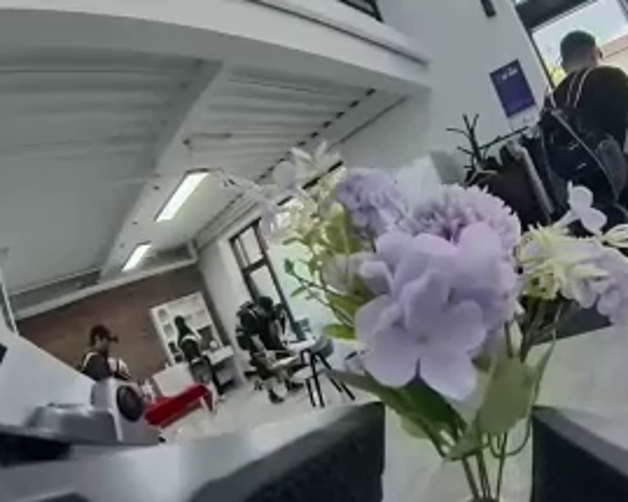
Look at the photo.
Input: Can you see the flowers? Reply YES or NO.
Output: YES.
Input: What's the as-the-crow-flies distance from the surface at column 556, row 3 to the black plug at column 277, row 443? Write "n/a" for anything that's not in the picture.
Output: n/a
